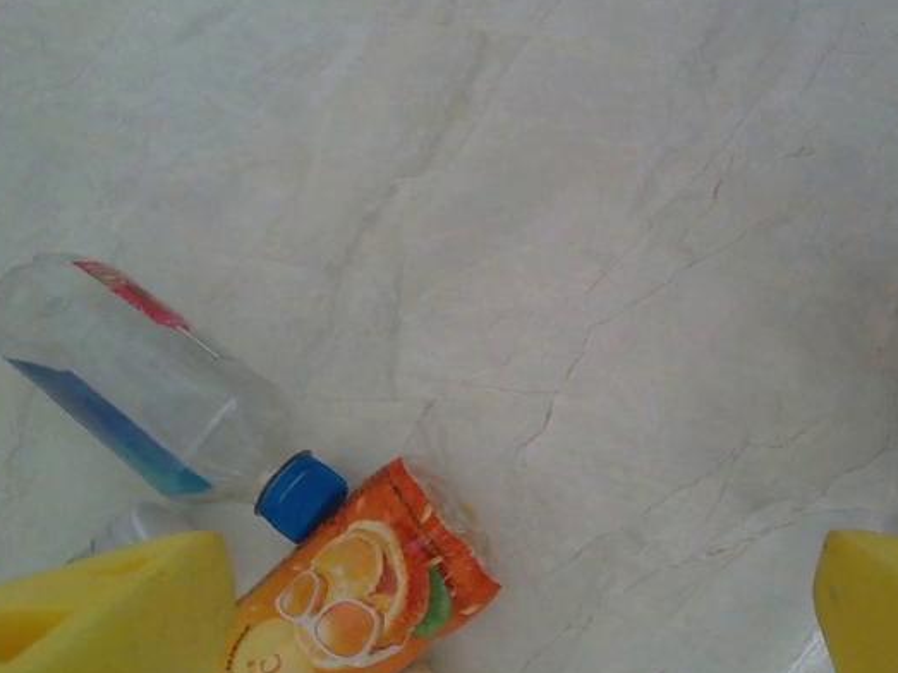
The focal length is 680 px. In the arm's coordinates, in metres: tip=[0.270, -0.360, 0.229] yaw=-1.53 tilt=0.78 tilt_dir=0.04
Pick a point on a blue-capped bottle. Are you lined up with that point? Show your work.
Blue-capped bottle: pixel (181, 409)
Spot straight below the gripper: (520, 551)
Offset right in the picture ≈ -0.132 m
Offset up in the picture ≈ 0.053 m
Picture right, in the arm's axes = (cos(yaw), sin(yaw)) = (cos(-1.53), sin(-1.53)) = (0.041, -0.999)
Picture up, in the arm's axes = (-sin(yaw), cos(yaw)) = (0.999, 0.041)
Move = offset right × picture right + offset up × picture up = -0.132 × (0.041, -0.999) + 0.053 × (0.999, 0.041) = (0.048, 0.134) m
Goal = tip + move = (0.270, -0.360) + (0.048, 0.134) = (0.318, -0.226) m
Length of the move = √(0.048² + 0.134²) = 0.142 m
Lined up (within 0.02 m)? 0.142 ≥ 0.02, so no
